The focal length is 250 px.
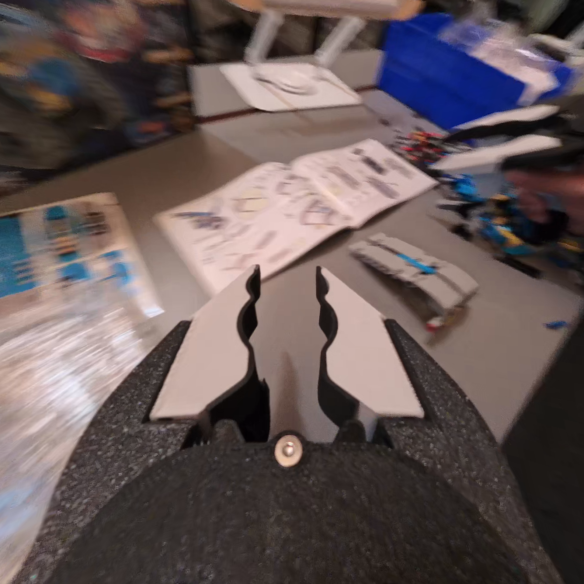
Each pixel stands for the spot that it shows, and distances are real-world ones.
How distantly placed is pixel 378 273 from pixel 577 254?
0.29m

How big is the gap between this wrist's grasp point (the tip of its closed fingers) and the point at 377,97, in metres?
0.55

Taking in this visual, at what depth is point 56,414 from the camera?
6.24 inches

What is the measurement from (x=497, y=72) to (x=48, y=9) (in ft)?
1.78

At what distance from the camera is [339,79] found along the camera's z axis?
0.52 m

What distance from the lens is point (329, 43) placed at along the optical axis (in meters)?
0.44

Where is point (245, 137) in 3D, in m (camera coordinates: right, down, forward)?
(-0.068, -0.228, 0.360)

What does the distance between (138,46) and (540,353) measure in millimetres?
502

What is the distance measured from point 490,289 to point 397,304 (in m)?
0.12

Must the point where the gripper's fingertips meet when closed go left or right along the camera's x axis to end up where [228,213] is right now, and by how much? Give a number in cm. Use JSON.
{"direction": "left", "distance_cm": 7.0}

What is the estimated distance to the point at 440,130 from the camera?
1.542 ft

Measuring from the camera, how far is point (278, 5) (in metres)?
0.30

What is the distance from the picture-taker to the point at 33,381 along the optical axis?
6.56 inches

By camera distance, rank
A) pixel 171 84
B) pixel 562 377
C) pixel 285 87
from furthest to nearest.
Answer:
pixel 285 87, pixel 171 84, pixel 562 377

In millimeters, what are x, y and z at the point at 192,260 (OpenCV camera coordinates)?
(-97, -31, 239)

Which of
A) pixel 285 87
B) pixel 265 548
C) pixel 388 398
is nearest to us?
pixel 265 548

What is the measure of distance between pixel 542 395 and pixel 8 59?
51.5 centimetres

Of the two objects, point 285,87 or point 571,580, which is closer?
point 571,580

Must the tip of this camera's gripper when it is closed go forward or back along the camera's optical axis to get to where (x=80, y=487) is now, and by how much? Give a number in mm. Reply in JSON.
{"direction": "back", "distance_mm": 103}

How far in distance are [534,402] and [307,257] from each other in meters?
0.24

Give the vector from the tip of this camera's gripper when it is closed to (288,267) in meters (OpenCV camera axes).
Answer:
(-0.004, -0.011, 0.102)

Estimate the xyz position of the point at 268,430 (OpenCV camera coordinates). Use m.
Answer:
(-0.017, 0.100, 0.177)

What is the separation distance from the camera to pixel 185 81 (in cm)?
29.8

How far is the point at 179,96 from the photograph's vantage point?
0.994 ft

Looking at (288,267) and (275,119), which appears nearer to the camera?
(288,267)

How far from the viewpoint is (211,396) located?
0.07m

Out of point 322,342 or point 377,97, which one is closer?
point 322,342
